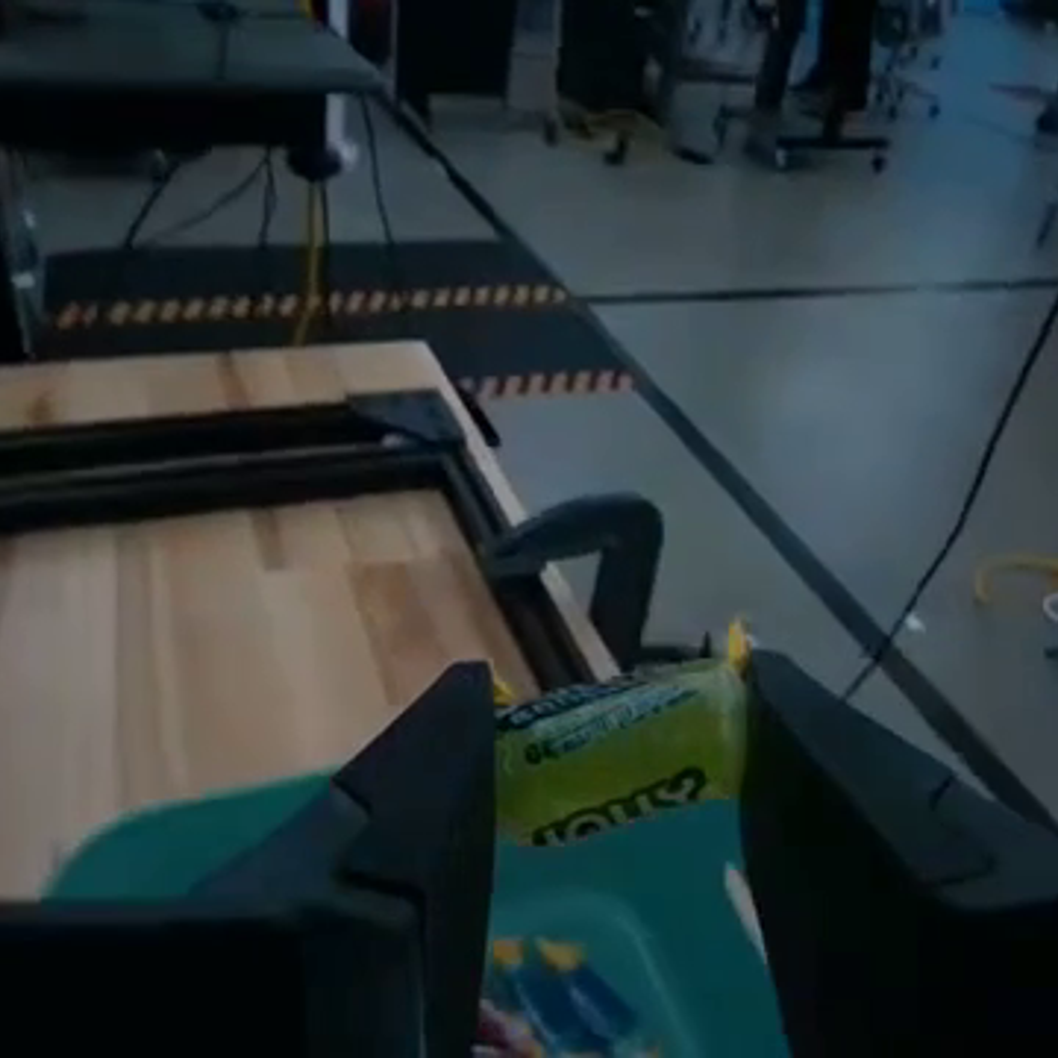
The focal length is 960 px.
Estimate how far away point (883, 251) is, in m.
3.433
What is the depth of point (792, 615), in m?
1.801
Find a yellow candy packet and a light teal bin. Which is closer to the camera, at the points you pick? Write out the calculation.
Yellow candy packet: pixel (621, 747), depth ≈ 9.7 cm
Light teal bin: pixel (621, 894), depth ≈ 33.9 cm
Comparison: 9.7 < 33.9
Closer: yellow candy packet
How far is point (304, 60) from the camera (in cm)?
73.9
